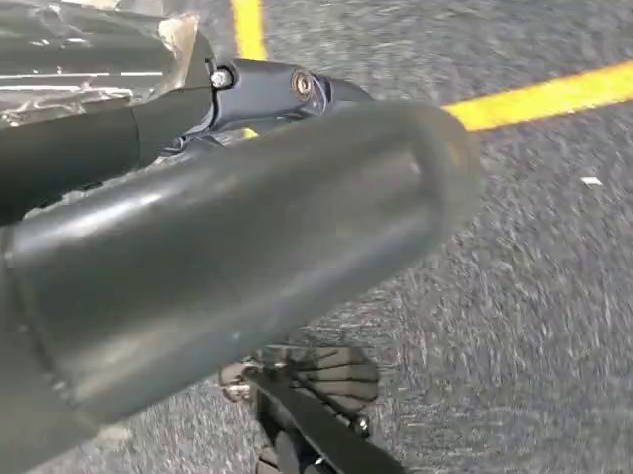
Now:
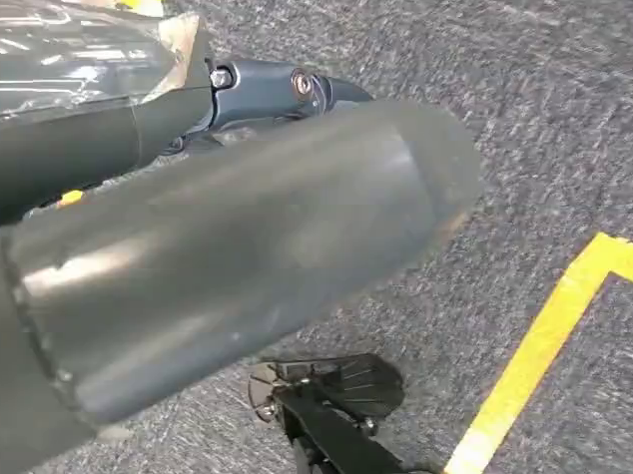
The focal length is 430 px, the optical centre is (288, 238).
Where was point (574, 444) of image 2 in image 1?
out of view
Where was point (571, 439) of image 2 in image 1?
out of view
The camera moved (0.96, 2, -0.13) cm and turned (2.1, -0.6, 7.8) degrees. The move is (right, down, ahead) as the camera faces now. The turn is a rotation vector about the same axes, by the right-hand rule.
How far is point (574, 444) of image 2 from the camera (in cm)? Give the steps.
Match in image 1: out of view, so can't triangulate
Depth ≈ 19.8 cm
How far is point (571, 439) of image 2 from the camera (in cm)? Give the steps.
Match in image 1: out of view, so can't triangulate
Depth ≈ 19.8 cm
